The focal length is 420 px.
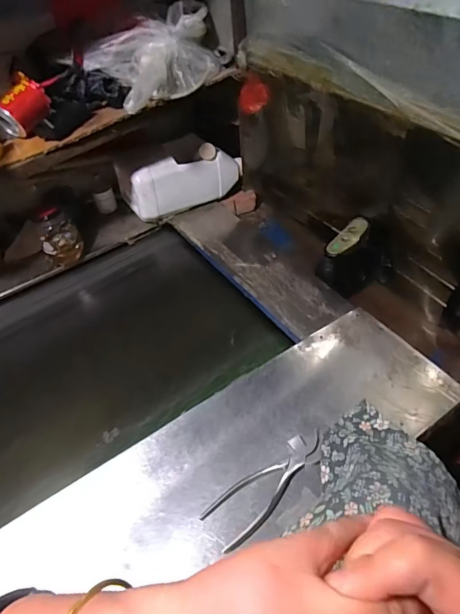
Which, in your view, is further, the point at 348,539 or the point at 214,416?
the point at 214,416

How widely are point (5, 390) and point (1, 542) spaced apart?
0.911 ft

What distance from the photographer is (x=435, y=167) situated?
0.836 meters

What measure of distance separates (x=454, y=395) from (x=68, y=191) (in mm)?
906

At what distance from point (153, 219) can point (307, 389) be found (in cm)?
56.3

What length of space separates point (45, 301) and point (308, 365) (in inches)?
21.53

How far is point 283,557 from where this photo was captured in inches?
7.23

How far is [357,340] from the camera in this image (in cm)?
70.0

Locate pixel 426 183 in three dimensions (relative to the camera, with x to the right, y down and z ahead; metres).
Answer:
(0.408, -0.255, 0.865)

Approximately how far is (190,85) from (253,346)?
50.1cm

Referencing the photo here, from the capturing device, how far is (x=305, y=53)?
716 millimetres

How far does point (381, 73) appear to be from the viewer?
61.4 centimetres

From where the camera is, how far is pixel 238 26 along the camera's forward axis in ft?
2.608

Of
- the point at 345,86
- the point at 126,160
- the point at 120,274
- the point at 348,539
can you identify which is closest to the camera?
the point at 348,539

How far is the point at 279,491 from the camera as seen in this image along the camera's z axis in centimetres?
54.8

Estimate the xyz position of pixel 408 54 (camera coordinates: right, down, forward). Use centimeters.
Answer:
(24.0, -33.9, 56.1)

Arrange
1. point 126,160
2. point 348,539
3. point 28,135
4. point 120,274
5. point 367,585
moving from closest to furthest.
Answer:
1. point 367,585
2. point 348,539
3. point 28,135
4. point 120,274
5. point 126,160

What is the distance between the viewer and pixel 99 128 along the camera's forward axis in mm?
752

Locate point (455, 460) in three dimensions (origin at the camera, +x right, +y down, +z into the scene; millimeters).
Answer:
(416, 283, 769)

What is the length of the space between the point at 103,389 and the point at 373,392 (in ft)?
1.481

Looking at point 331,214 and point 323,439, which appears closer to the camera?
point 323,439

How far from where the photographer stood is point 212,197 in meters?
1.020

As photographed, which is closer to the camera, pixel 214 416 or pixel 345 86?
pixel 214 416
